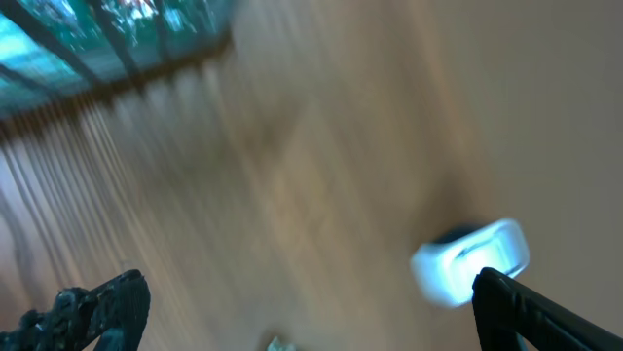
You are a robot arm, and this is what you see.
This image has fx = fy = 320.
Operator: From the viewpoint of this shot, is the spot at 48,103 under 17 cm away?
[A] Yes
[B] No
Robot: B
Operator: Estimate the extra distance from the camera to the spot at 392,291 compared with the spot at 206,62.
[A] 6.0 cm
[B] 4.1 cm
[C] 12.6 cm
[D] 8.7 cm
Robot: D
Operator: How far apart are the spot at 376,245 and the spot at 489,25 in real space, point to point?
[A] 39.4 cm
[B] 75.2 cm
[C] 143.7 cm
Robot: A
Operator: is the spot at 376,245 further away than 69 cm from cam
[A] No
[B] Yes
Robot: A
